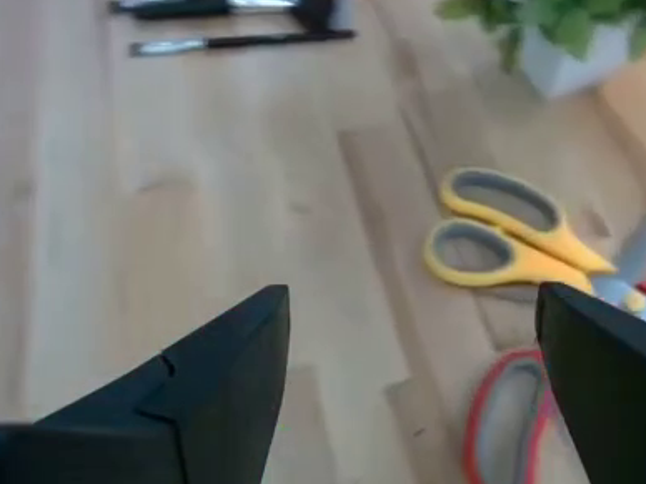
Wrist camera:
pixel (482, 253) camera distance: 0.29 m
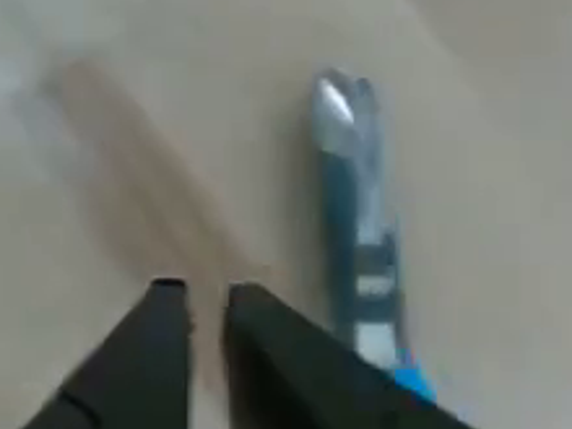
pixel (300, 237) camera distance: 0.14 m
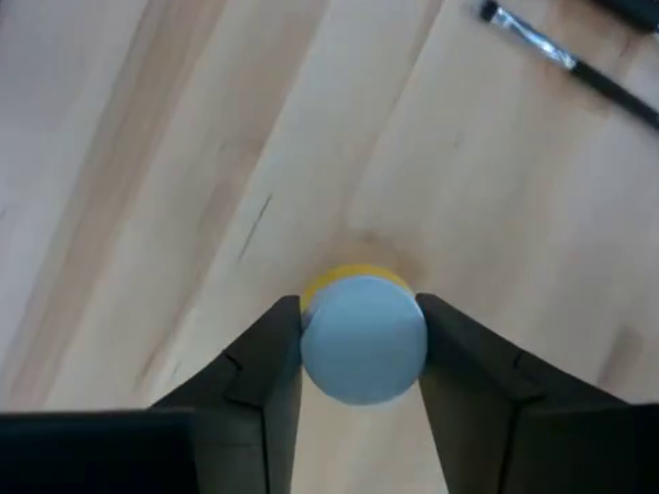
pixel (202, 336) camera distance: 0.20 m
